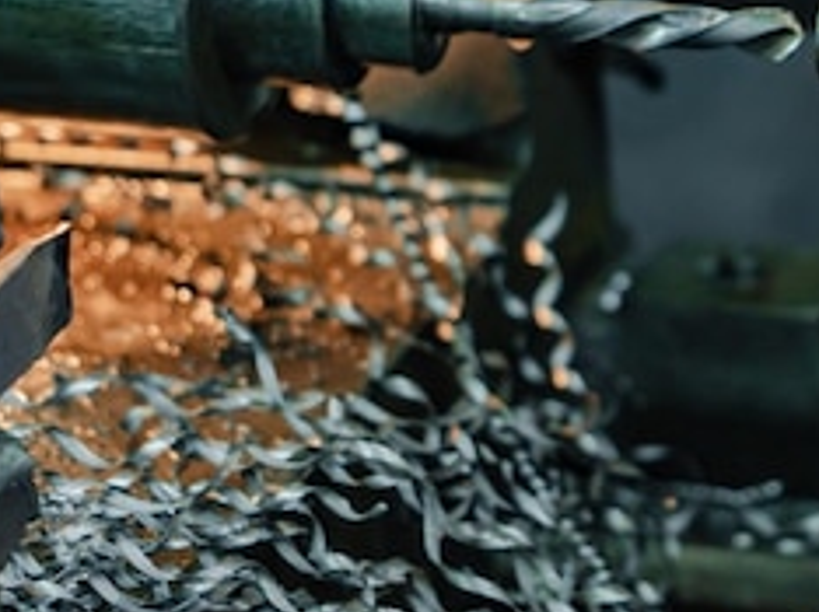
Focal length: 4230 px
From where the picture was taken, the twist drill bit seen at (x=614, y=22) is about 890 mm away.
